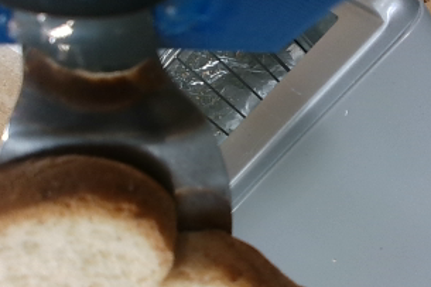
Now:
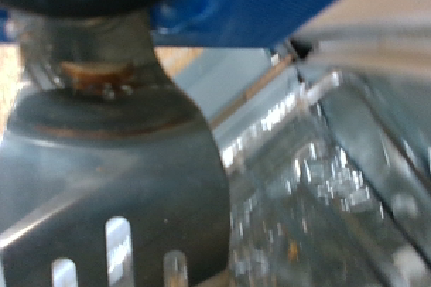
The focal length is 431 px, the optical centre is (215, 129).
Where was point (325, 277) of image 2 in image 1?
[255, 65]
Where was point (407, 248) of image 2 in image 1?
[293, 45]
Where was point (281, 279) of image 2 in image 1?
[234, 68]
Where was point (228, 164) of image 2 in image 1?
hidden
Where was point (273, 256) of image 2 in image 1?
[229, 58]
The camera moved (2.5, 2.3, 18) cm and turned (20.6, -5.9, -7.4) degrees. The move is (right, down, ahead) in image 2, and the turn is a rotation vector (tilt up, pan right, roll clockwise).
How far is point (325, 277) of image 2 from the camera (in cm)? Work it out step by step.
Match in image 1: (255, 65)
Lens distortion: small
With the camera's turn undone = (255, 65) rotated by (-20.6, 5.9, 7.4) degrees = (300, 231)
Shift in y = 231 − 277 = -46 px
Pixels from centre = 231 − 129 = 102 px
Depth = (focal length × move down − pixels from centre × move ahead) ÷ shift = (431 × 2.3 − 102 × 18) ÷ (-46) = (991.3 − 1836) ÷ (-46) = -844.7 ÷ (-46) = 18.4 cm
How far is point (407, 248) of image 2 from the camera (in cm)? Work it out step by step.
Match in image 1: (293, 45)
Lens distortion: small
With the camera's turn undone = (293, 45) rotated by (-20.6, 5.9, 7.4) degrees = (340, 215)
Shift in x = 340 − 407 = -67 px
Pixels from centre = 340 − 215 = 125 px
Depth = (focal length × move right − pixels from centre × move ahead) ÷ shift = (431 × 2.5 − 125 × 18) ÷ (-67) = (1077.5 − 2250) ÷ (-67) = -1172.5 ÷ (-67) = 17.5 cm
